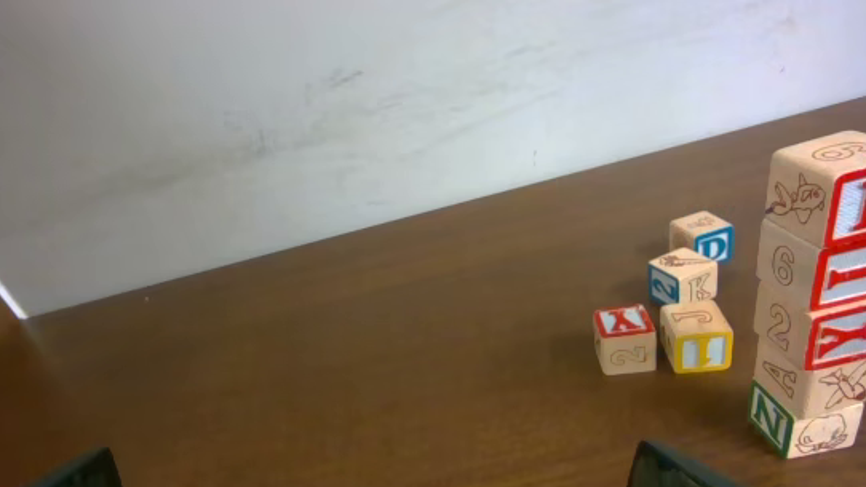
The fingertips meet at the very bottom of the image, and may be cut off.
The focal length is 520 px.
> What's the approach distance from the fingertips to the yellow-marked block in cm?
~18.3 cm
> Left or right of the claw is the yellow-marked block?
right
